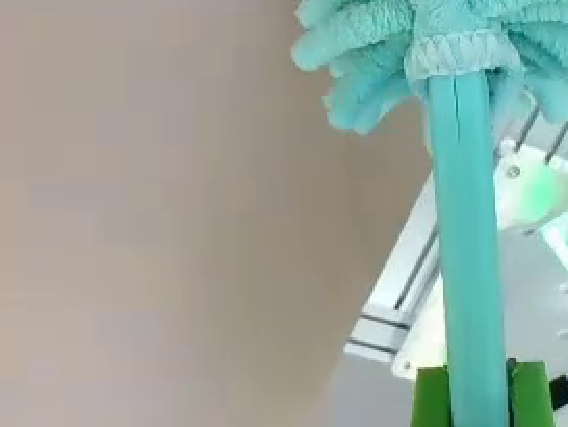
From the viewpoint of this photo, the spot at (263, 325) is 0.494 m away.
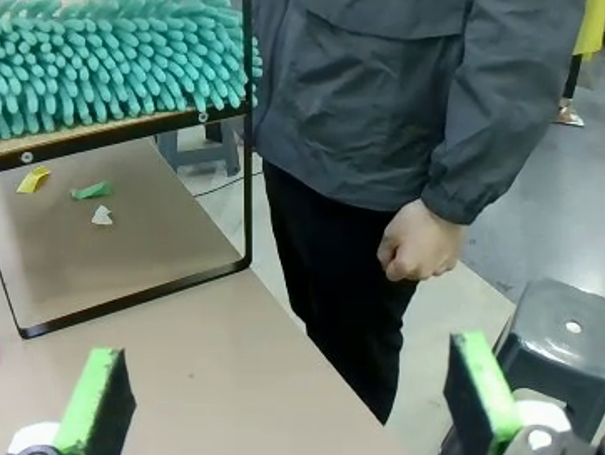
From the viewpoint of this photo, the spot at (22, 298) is 0.479 m away.
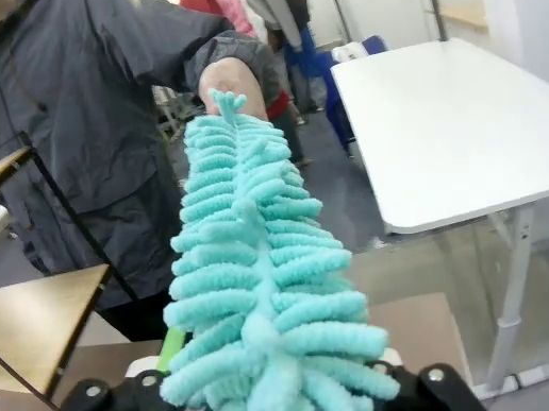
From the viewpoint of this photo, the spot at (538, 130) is 0.691 m away.
